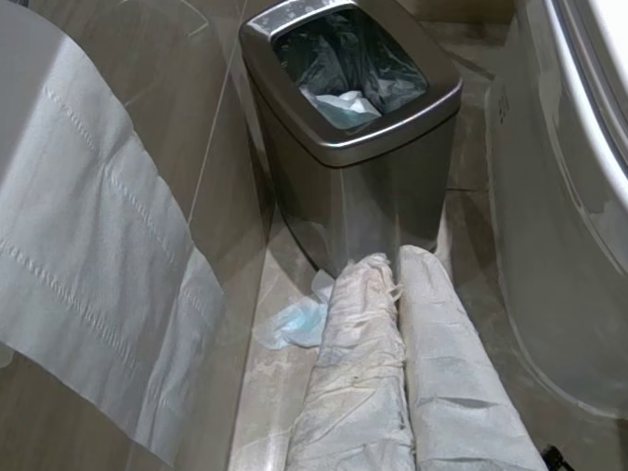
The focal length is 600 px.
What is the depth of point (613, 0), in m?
0.39
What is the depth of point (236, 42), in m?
0.67
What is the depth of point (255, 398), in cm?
74.6
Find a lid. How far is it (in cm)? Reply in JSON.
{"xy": [338, 146], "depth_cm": 57.8}
